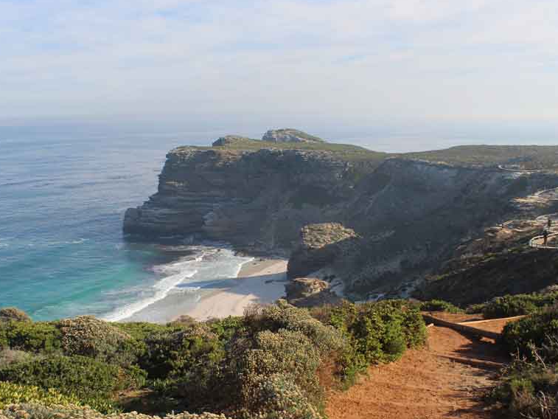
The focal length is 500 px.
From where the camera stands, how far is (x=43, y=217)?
6703 centimetres

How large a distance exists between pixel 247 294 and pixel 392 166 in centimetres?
2783

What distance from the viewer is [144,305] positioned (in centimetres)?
4011

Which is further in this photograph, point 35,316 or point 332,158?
point 332,158

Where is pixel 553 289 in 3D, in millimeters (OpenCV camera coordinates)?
(9301, 2762, 18157)

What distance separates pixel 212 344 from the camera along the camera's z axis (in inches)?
453

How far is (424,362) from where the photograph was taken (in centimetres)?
1132

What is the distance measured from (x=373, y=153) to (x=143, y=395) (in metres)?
73.7

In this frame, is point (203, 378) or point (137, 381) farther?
point (137, 381)

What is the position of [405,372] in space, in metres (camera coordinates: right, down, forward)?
(2.57, 3.37, 10.57)

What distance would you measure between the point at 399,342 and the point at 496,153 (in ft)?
202

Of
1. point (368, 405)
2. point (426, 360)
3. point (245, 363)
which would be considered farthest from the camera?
point (426, 360)

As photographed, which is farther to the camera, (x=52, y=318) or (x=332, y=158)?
(x=332, y=158)

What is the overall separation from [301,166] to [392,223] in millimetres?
19155

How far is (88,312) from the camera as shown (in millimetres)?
37760

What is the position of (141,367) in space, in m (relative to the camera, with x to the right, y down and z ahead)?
(-3.07, 3.52, 10.77)

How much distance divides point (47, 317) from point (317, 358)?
112ft

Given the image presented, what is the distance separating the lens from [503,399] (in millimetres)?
8460

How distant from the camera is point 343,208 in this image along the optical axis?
64.8 meters

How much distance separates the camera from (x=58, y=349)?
12.3 m

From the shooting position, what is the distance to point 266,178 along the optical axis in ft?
239

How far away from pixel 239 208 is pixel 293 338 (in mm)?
62161

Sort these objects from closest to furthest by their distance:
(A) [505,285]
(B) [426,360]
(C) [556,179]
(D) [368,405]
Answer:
(D) [368,405], (B) [426,360], (A) [505,285], (C) [556,179]
